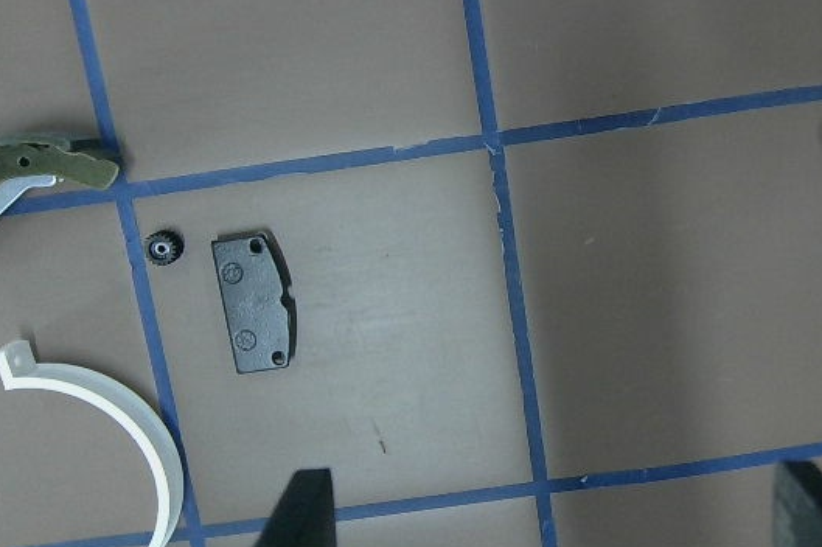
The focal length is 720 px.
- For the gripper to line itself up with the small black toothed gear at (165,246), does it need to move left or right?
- left
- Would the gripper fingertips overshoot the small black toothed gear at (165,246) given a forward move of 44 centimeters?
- yes
